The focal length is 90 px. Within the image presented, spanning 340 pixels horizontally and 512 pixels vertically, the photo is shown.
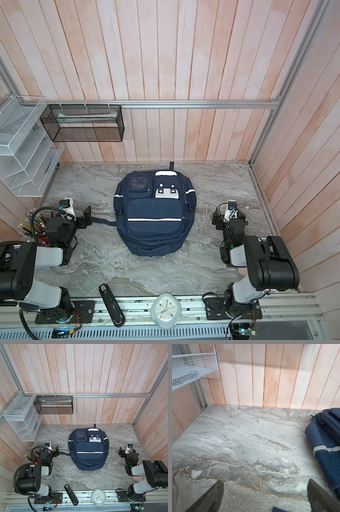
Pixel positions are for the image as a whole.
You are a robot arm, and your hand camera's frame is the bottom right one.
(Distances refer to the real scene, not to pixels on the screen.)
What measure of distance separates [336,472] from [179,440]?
0.380m

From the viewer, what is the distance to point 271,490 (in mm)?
178

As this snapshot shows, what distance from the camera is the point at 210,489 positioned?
81 mm

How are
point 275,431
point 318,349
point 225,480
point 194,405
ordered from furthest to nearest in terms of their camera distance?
point 194,405, point 318,349, point 275,431, point 225,480

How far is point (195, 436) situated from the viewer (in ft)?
0.960

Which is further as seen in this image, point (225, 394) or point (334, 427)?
point (225, 394)

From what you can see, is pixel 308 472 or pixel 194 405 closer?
pixel 308 472

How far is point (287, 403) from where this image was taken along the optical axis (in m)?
0.450

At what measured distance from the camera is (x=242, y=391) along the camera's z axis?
1.434 feet

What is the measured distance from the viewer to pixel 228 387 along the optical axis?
0.432 metres

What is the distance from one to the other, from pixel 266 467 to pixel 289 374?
360mm

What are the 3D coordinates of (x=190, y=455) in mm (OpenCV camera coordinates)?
(-158, 62, 244)

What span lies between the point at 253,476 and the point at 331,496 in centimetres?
15.8

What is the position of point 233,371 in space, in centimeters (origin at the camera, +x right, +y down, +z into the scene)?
(-8.8, -21.3, 39.8)

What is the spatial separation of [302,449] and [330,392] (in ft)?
1.136

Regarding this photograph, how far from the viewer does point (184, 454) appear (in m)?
0.246

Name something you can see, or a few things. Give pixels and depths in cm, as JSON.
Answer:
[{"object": "bare marble table", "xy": [242, 438], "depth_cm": 28.4}]

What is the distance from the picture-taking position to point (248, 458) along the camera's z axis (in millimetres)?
232
